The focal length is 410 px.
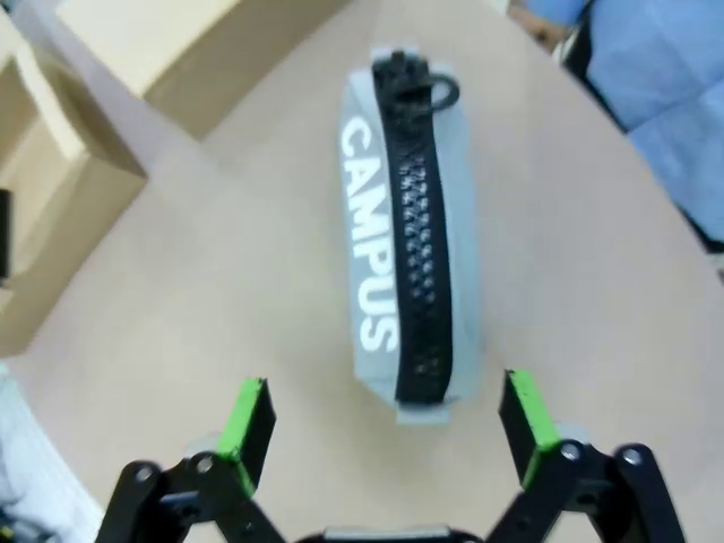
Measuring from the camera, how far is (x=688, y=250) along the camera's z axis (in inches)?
10.79

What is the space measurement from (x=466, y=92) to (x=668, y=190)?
19.5 cm

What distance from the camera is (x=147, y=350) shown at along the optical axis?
0.308 m

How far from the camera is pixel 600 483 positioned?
0.079 meters

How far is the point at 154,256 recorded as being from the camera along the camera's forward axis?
308mm

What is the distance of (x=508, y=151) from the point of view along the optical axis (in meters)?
0.289

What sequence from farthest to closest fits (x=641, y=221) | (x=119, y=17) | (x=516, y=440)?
(x=641, y=221)
(x=119, y=17)
(x=516, y=440)

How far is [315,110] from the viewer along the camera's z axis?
29.9 cm

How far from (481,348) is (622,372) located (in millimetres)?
124

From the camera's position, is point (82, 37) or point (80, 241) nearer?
point (82, 37)

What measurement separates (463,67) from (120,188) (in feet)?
0.946

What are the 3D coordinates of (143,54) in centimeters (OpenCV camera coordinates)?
(-14.2, -14.7, 21.5)

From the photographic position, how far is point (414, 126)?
0.198m

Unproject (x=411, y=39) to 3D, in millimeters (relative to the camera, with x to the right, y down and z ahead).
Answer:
(40, -196, 295)

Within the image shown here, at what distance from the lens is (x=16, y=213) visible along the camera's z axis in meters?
0.322

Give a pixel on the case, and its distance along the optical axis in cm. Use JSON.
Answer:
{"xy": [407, 273], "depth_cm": 20.5}

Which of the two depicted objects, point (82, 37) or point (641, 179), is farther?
point (641, 179)

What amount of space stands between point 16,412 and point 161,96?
5.806 ft
